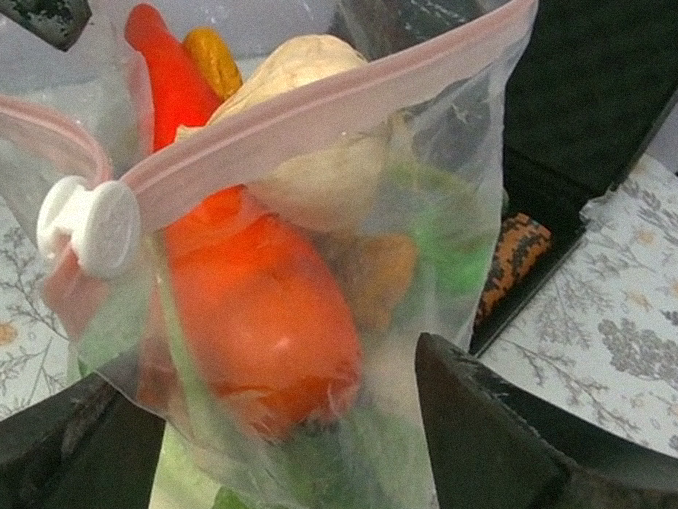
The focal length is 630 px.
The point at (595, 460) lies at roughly 77 mm from the camera.
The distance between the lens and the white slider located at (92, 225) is 84 mm.
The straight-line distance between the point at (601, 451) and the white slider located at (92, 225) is 73 mm.
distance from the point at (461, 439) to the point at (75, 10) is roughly 144 mm
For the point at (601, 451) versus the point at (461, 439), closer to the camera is the point at (601, 451).
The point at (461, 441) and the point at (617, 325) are 414 mm apart.
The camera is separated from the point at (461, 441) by 109 mm.
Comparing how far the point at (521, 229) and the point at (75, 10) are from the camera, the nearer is the point at (75, 10).
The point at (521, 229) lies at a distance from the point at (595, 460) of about 415 mm.
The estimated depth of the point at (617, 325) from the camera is 479 mm.
